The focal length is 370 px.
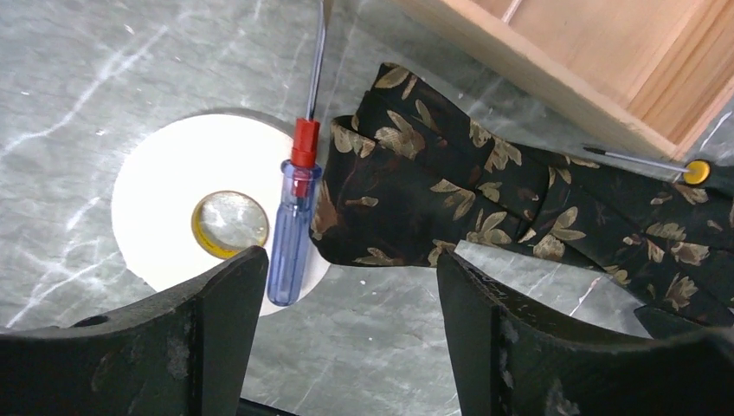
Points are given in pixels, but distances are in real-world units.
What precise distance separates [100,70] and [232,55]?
6.4 centimetres

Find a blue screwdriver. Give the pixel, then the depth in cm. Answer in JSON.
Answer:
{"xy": [292, 234], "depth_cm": 19.3}

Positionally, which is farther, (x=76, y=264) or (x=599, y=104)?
(x=76, y=264)

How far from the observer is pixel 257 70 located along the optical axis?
0.189 meters

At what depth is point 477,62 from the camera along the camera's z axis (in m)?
0.200

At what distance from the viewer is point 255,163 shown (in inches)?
7.72

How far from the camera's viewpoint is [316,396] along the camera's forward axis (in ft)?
0.873

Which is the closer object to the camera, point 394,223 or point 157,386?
point 157,386

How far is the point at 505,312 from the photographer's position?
82 millimetres

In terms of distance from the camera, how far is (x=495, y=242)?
0.232 meters

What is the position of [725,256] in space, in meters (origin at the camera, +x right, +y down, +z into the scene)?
(0.246, 0.031, 0.253)

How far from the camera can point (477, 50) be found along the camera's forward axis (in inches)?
7.20

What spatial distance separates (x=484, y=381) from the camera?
8.8 centimetres

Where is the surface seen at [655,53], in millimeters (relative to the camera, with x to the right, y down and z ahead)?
(162, -87, 206)

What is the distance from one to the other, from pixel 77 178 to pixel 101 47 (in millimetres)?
70

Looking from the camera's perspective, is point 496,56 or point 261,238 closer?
point 496,56

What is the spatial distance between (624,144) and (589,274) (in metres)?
0.099

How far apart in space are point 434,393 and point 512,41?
0.241 m
